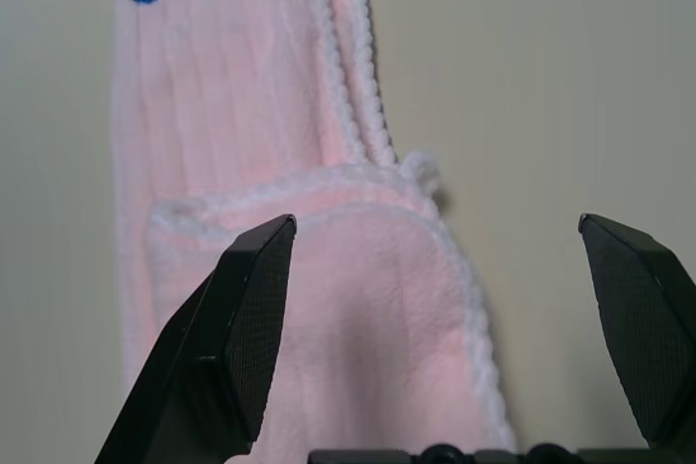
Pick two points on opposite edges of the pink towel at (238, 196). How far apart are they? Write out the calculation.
Physical size ≈ 14.5 cm
Edge pixels: (118, 222), (424, 156)
Apparent size = √((424 - 118)² + (222 - 156)²) = 313 px
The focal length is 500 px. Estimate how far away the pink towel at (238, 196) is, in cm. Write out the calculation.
Distance = focal length × physical size / apparent size = 500 × 14.5 / 313 = 23.2 cm
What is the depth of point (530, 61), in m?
0.263
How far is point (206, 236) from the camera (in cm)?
21.2
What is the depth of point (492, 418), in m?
0.189
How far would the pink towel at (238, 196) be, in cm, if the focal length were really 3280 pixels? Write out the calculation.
Distance = focal length × physical size / apparent size = 3280 × 14.5 / 313 = 151.9 cm
